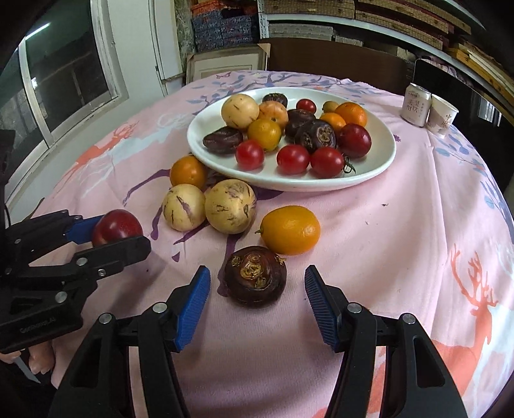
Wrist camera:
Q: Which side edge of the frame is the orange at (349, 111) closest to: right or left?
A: Right
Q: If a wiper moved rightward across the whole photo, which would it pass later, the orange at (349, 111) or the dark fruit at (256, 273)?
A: The orange
